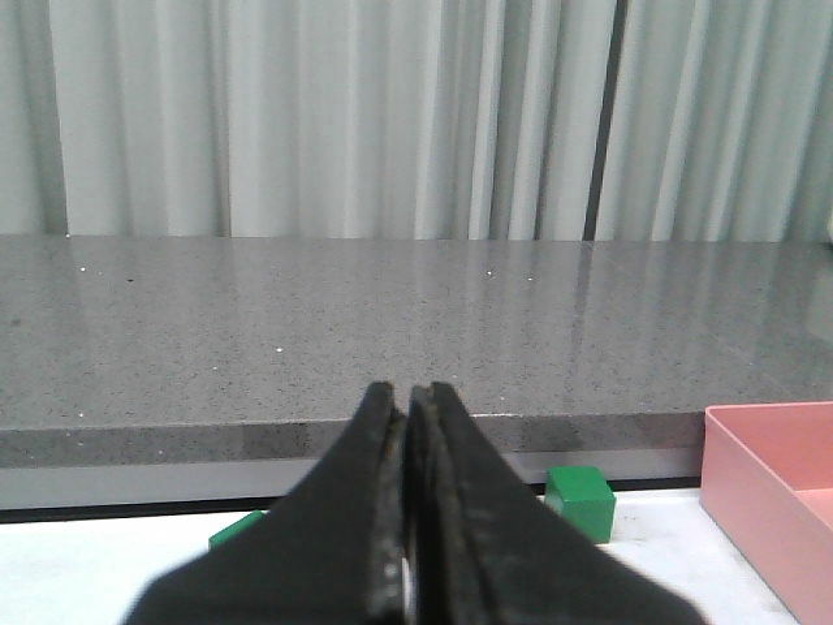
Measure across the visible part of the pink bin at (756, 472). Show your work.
True size ≈ 16.4 cm
Edges: (767, 405), (767, 582)
Apparent size = 582 - 405 = 177 px
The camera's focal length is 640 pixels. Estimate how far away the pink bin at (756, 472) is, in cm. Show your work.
Distance from the camera = focal length × true size / apparent size = 640 × 16.4 / 177 = 59.3 cm
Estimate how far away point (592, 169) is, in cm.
122.3
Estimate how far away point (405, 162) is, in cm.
118.2
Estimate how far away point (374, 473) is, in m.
0.084
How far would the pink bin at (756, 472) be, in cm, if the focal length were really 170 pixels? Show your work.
Distance from the camera = focal length × true size / apparent size = 170 × 16.4 / 177 = 15.8 cm
